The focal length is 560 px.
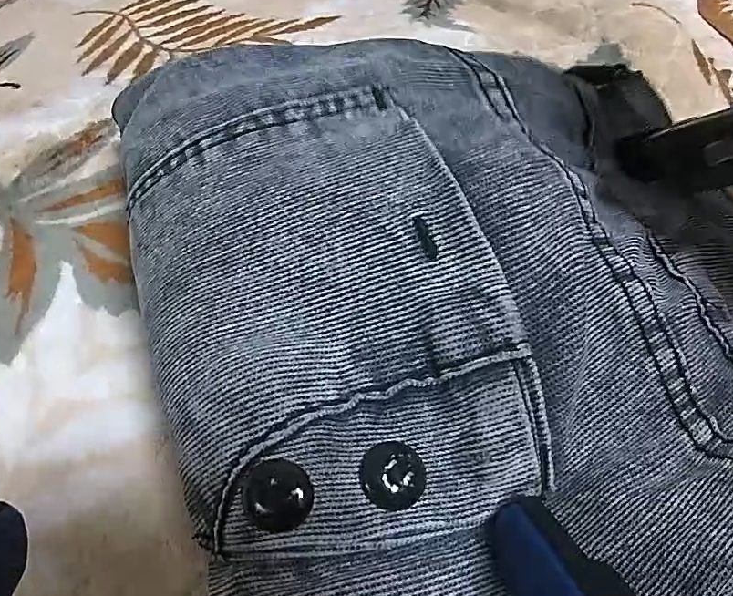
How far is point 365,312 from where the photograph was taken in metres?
0.121

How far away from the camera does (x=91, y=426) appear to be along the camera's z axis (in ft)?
0.474

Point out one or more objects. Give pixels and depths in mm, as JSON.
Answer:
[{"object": "grey-blue corduroy pants", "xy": [401, 357], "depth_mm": 117}]

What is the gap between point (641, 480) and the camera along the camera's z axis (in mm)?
111

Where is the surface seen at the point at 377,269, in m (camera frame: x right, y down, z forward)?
(0.003, -0.006, 0.126)

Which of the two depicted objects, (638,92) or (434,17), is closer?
(638,92)

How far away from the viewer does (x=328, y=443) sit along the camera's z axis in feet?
0.351

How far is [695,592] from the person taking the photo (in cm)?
8.6

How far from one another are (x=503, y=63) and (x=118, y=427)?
17.8 centimetres

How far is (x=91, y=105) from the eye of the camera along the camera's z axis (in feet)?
0.826

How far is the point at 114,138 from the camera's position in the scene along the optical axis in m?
0.231

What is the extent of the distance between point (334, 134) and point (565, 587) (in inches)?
4.80

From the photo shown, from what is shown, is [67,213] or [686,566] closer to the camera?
[686,566]

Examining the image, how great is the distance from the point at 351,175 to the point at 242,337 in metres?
0.051

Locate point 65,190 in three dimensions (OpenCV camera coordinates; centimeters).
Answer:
(-12.5, -4.8, 20.9)

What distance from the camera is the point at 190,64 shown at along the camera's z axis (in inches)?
7.21

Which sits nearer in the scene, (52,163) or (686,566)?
(686,566)

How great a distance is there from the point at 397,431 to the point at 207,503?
0.042 metres
